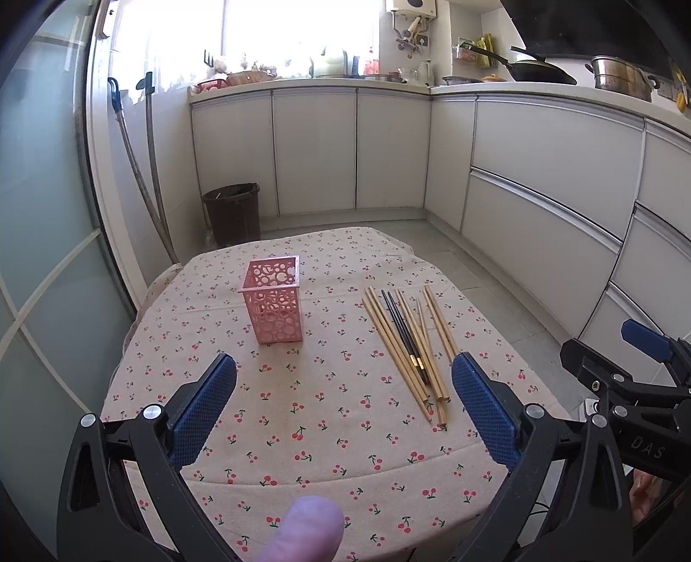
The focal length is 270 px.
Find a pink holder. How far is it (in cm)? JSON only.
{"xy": [273, 298], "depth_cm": 32.5}
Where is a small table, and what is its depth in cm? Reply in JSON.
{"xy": [302, 432], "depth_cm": 25.5}
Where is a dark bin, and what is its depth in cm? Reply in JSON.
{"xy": [233, 212], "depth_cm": 98.6}
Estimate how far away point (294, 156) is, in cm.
117.1
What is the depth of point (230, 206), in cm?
96.6
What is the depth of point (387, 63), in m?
1.370
